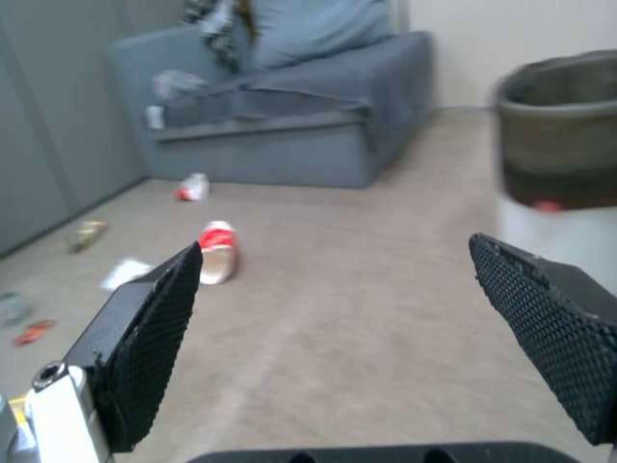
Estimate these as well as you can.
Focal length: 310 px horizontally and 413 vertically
Input: What distance is point (461, 59) from the camera at, in centimeters? Number only.
Output: 143.9
Input: Depth check: which is nearer the camera, point (341, 339) or point (240, 200)?
Output: point (341, 339)
Input: Figure out whether point (277, 213) or point (209, 324) is nearer the camera.
Output: point (209, 324)
Input: Point (329, 69) is less than 200 cm from camera, true?
Output: yep
Input: Estimate depth: point (491, 329). (in centimeters) Number only.
Output: 50.0
Input: distance from point (341, 339) to point (491, 329), in centimeters? Number only.
Output: 24.2
Input: I need the actual distance from point (277, 213) to point (209, 324), not the on-screen one. (in centimeters) Number only.
Output: 44.1
Input: Distance of point (329, 69) relative to point (240, 200), in centimeters? Number only.
Output: 49.7
